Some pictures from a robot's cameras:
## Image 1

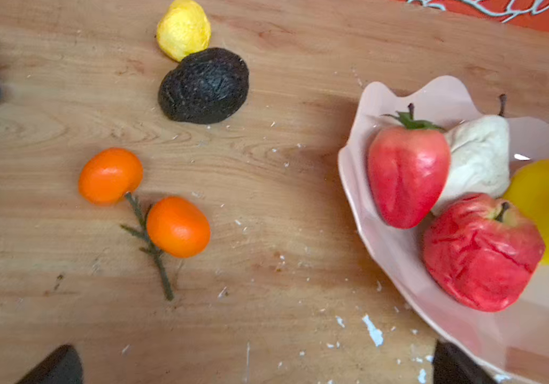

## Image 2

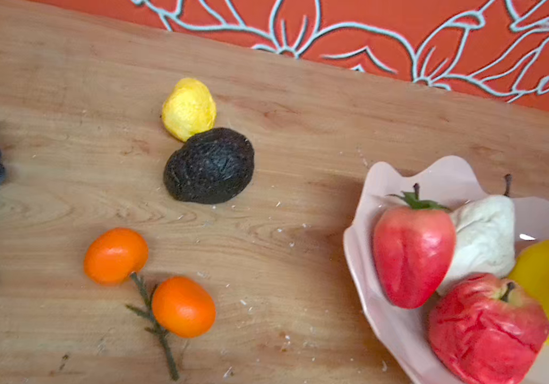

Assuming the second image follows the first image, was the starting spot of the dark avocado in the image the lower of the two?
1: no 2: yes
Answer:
1
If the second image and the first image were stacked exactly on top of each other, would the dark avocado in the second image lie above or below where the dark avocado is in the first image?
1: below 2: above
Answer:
1
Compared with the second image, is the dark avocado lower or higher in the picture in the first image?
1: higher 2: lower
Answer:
1
